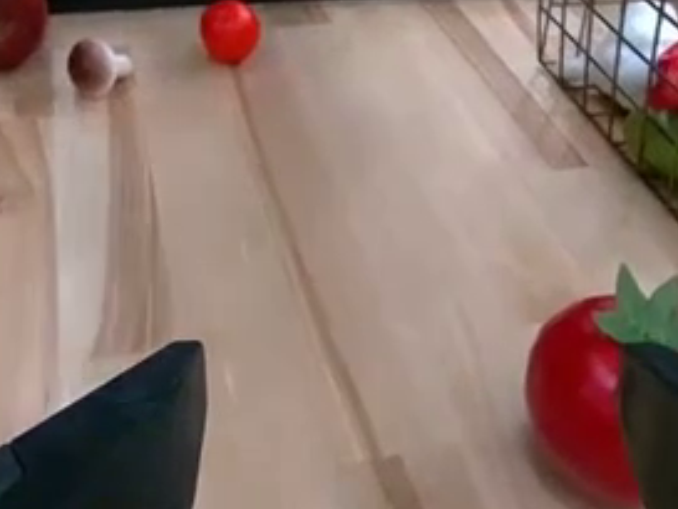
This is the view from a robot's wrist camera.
- Is the separation between the spot at pixel 371,132 and the camera under 20 centimeters? Reply YES or NO.
- NO
- farther from camera: the spot at pixel 651,383 or the spot at pixel 448,132?
- Probably the spot at pixel 448,132.
- Would the spot at pixel 634,53 be farther from the viewpoint than the spot at pixel 43,229? Reply YES or NO.
- YES
